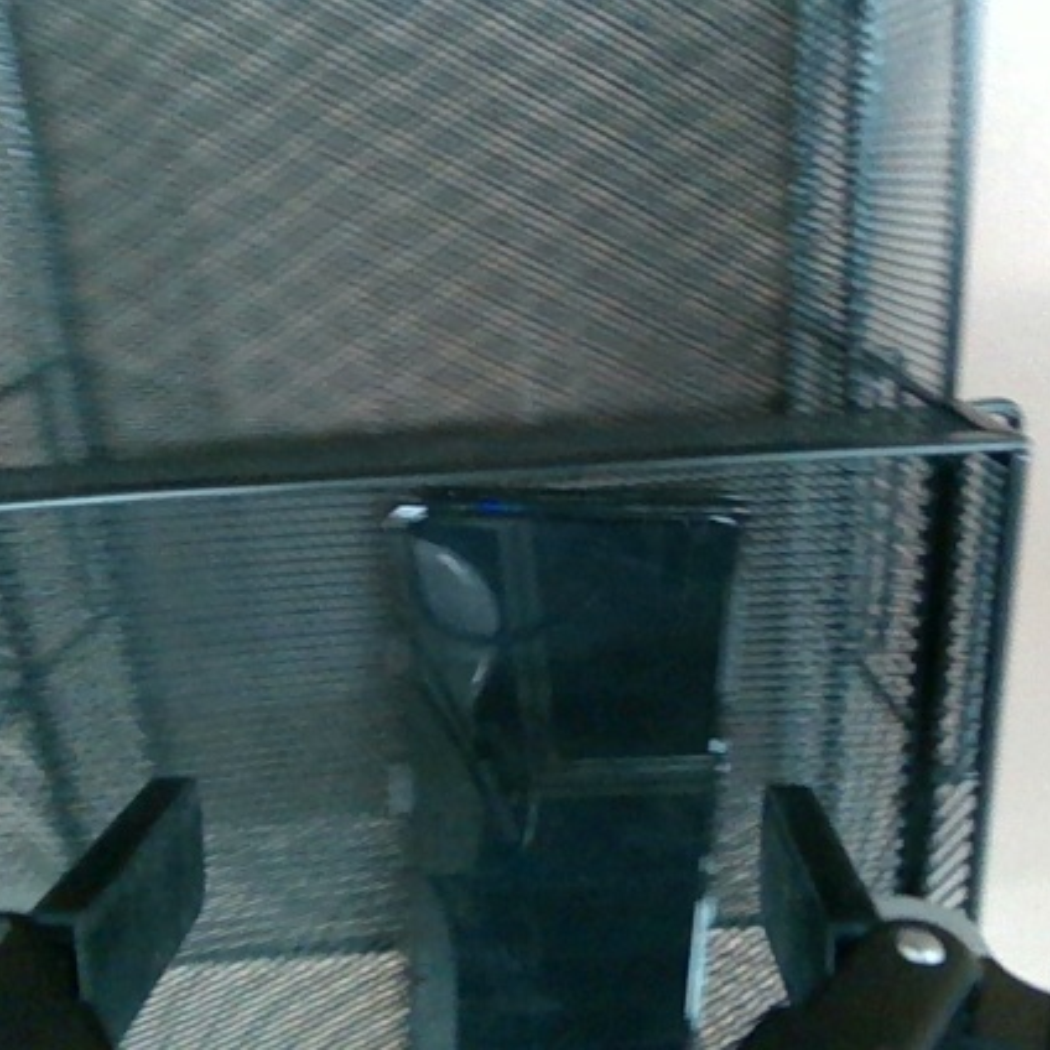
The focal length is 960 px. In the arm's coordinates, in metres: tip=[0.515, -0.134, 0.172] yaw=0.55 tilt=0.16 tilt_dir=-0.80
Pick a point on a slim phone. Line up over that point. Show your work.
Slim phone: pixel (570, 707)
Where the gripper would land: (493, 691)
Error right in the picture ≈ 0.016 m
Error up in the picture ≈ -0.004 m
Picture right, in the arm's axes = (cos(yaw), sin(yaw)) = (cos(0.55), sin(0.55)) = (0.853, 0.523)
Picture up, in the arm's axes = (-sin(yaw), cos(yaw)) = (-0.523, 0.853)
Move = error right × picture right + error up × picture up = 0.016 × (0.853, 0.523) + (-0.004) × (-0.523, 0.853) = (0.016, 0.005) m
Goal = tip + move = (0.515, -0.134) + (0.016, 0.005) = (0.531, -0.129) m
Distance to move = √(0.016² + 0.005²) = 0.017 m
Already lined up (within 0.02 m)? 0.017 < 0.02, so yes
